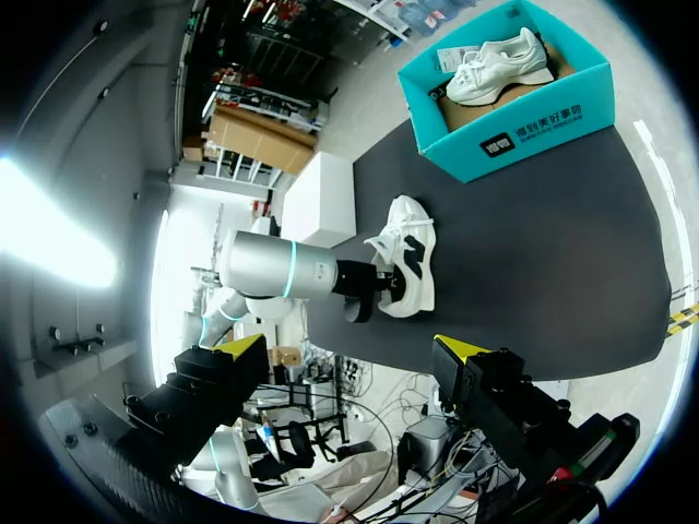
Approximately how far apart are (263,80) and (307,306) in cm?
367.7

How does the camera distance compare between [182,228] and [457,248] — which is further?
[182,228]

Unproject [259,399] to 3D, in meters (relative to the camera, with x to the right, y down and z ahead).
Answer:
(-0.994, 1.529, 2.014)

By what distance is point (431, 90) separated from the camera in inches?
18.38

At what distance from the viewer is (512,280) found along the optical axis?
1.125ft

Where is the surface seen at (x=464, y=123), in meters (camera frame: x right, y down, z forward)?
(0.268, -0.316, 0.433)

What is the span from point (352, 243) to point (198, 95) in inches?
196.19

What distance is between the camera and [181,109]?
2.691m

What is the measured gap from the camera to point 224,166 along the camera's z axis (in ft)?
14.169

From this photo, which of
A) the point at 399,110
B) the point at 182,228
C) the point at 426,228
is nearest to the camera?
the point at 426,228

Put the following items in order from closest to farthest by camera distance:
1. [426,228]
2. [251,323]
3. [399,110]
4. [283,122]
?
[426,228] → [399,110] → [283,122] → [251,323]

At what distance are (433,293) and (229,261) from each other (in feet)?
1.338

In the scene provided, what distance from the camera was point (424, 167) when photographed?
0.549m

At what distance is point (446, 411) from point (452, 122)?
127.2cm

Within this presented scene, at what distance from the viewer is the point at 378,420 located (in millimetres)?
1530

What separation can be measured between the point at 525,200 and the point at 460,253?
0.591 feet

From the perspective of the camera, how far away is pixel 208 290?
5.334 ft

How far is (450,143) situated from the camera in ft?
1.063

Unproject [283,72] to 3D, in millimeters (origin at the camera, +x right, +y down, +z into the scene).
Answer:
(-1226, -3334, 3041)

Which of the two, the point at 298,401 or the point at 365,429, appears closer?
the point at 365,429

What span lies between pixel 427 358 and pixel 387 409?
1390mm

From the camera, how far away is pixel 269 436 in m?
1.418
